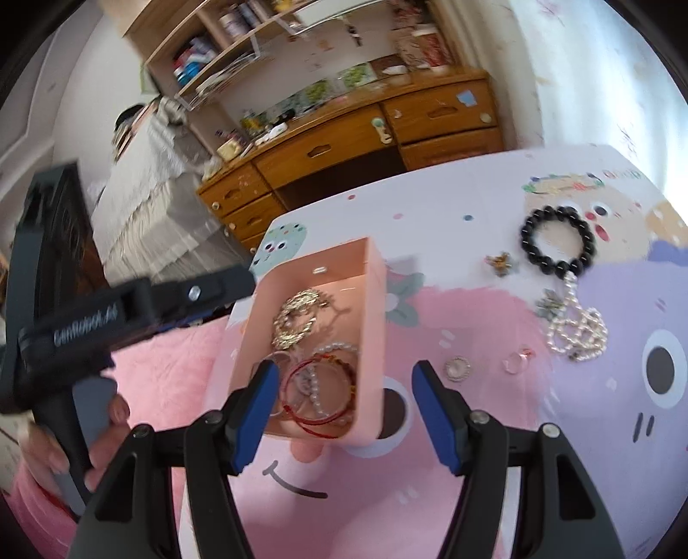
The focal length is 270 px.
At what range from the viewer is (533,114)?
1.149ft

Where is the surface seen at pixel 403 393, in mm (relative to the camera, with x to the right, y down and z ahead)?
(45, 74, 190)

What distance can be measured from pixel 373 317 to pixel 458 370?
0.079 m

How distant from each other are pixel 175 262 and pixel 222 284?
1379mm

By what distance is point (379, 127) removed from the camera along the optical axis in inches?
26.52

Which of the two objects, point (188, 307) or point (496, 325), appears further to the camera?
point (496, 325)

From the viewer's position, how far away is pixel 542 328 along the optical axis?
163 millimetres

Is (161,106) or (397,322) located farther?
(161,106)

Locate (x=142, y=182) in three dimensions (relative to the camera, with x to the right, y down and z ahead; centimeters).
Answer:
(-104.2, -58.6, 95.2)

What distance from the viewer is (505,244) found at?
22.2cm

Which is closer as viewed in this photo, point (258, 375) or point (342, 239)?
point (258, 375)

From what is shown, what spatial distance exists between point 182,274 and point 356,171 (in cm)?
109.2

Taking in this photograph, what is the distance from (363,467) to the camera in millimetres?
166

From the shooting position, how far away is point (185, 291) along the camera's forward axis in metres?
0.101

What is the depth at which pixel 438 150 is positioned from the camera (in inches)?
27.42

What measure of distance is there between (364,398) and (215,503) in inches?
5.09

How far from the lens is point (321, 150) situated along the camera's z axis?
2.526 feet
